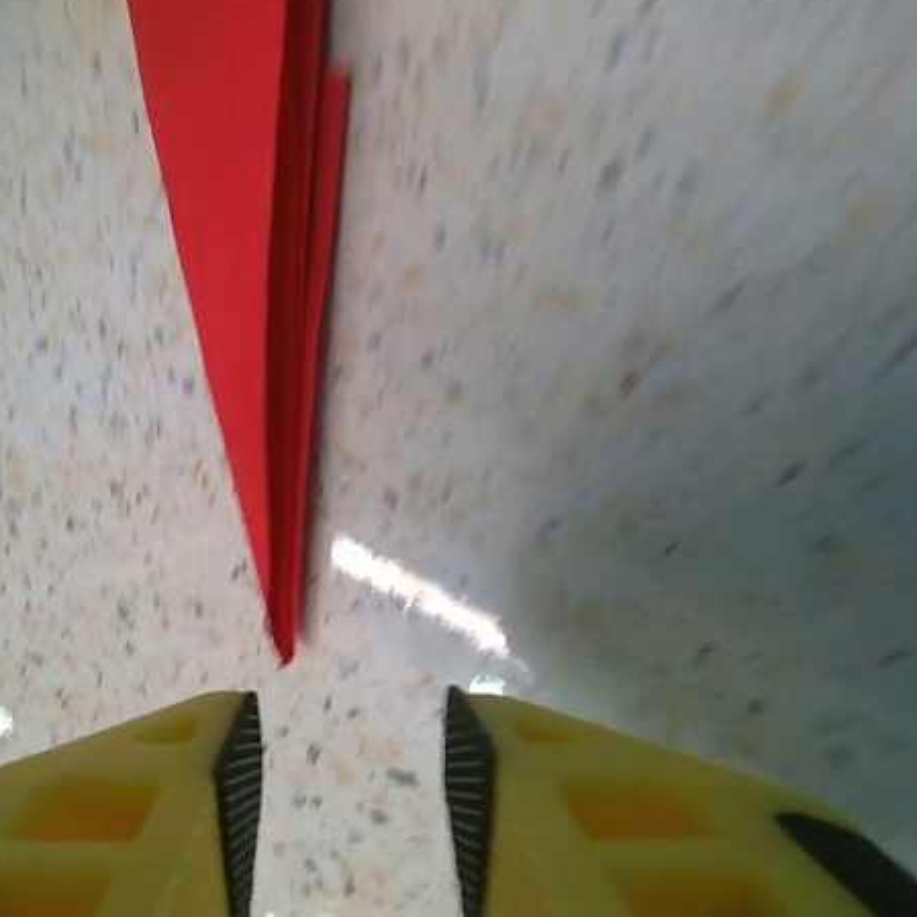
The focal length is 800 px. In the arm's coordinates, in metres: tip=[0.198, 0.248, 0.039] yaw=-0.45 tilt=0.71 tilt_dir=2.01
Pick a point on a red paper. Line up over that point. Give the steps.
Red paper: pixel (227, 13)
Spot straight below the gripper: (475, 657)
Gap right in the picture ~ -0.040 m
Gap up in the picture ~ 0.103 m
Picture right, in the arm's axes = (cos(yaw), sin(yaw)) = (cos(-0.45), sin(-0.45)) = (0.900, -0.435)
Picture up, in the arm's axes = (-sin(yaw), cos(yaw)) = (0.435, 0.900)
Move = gap right * picture right + gap up * picture up = -0.040 * (0.900, -0.435) + 0.103 * (0.435, 0.900) = (0.009, 0.110) m
Target = tip + move = (0.198, 0.248) + (0.009, 0.110) = (0.207, 0.358) m
Distance to move = sqrt(0.009**2 + 0.110**2) = 0.110 m
Lined up before moving (within 0.02 m)? 0.110 >= 0.02, so no
